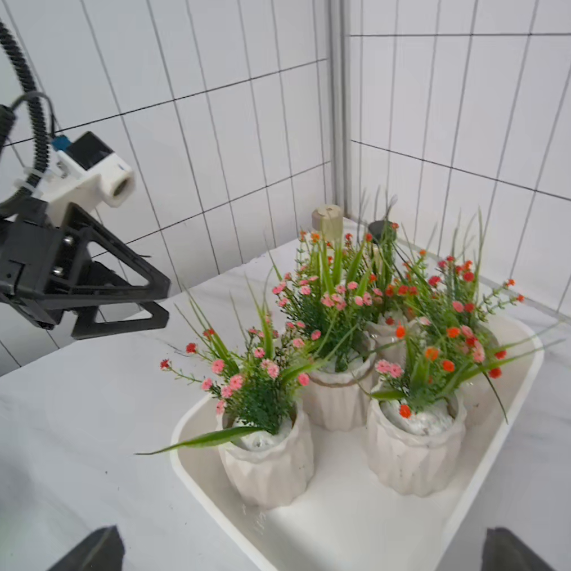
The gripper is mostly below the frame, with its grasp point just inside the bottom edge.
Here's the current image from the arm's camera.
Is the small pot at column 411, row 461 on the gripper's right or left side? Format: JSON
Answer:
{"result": "right"}
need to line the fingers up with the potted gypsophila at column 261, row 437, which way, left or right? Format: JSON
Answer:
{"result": "left"}
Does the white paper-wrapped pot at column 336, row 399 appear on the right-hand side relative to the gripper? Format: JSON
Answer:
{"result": true}
